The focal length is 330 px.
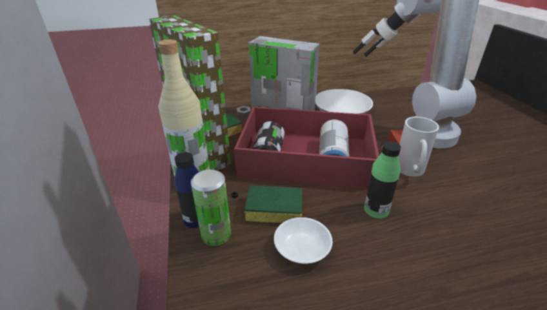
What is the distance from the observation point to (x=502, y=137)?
86.2 centimetres

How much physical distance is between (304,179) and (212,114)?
0.24 metres

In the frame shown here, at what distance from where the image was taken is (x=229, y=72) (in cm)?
128.5

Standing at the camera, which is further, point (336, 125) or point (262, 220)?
point (336, 125)

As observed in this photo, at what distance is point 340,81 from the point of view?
1.43 meters

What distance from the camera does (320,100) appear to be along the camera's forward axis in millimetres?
995

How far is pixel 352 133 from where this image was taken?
0.85m

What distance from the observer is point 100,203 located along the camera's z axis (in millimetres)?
1003

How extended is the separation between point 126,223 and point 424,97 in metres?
1.41

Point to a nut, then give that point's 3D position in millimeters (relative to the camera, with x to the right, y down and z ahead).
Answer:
(243, 112), at (-87, -122, 944)

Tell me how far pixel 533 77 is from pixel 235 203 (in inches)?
38.69

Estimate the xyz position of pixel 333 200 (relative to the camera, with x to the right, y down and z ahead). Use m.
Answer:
(0.124, 0.093, 0.669)

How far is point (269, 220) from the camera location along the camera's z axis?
2.019 feet

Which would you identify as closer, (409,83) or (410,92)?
(410,92)

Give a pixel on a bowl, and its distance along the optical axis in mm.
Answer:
(303, 240), 579 mm

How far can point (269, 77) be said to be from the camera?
853 millimetres

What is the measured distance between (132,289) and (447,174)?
112.1 centimetres

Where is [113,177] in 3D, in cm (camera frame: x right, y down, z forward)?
(-90.8, 13.0, 185.6)

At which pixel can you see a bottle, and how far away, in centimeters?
(383, 181), 57.7 centimeters

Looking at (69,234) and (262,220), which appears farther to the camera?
(69,234)
